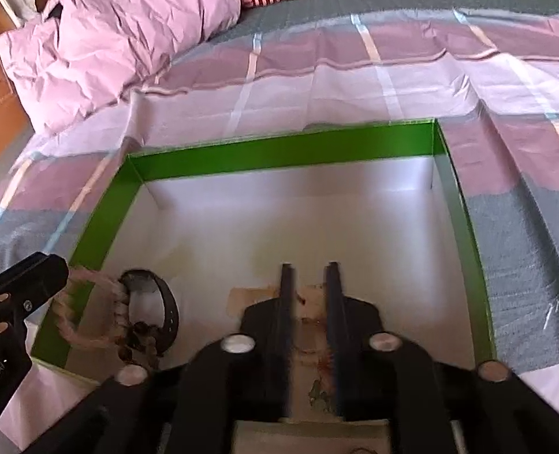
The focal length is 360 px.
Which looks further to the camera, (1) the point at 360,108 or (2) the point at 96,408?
(1) the point at 360,108

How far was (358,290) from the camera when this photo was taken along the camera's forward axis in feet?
0.817

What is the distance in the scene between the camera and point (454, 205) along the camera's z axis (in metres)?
0.205

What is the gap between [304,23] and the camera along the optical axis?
2.049 ft

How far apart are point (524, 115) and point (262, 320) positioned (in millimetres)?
382

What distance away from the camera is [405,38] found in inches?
19.49

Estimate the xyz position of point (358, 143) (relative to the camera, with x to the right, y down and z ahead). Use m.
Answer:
(0.060, -0.063, 0.263)

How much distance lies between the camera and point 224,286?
11.04 inches

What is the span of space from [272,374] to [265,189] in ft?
0.815

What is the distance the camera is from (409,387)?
64 millimetres

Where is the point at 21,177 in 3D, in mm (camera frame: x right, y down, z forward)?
(-453, -69, 498)

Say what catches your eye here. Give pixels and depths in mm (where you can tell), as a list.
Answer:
- beige earring card [248,299]
- box floor [317,213]: 305 mm

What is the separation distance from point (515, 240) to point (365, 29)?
0.486 metres

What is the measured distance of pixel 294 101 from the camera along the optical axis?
17.27 inches

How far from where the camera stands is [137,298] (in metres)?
0.291

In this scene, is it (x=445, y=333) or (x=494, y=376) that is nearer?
(x=494, y=376)

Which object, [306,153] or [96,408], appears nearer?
[96,408]

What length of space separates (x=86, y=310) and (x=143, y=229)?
10.6cm
